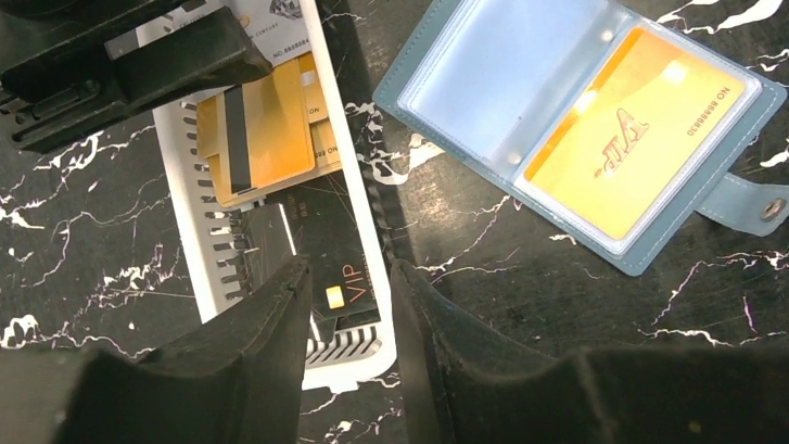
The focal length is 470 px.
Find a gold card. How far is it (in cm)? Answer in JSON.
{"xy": [653, 104], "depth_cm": 21.2}
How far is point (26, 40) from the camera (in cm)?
16.6
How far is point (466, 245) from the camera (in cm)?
25.0
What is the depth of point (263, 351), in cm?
7.8
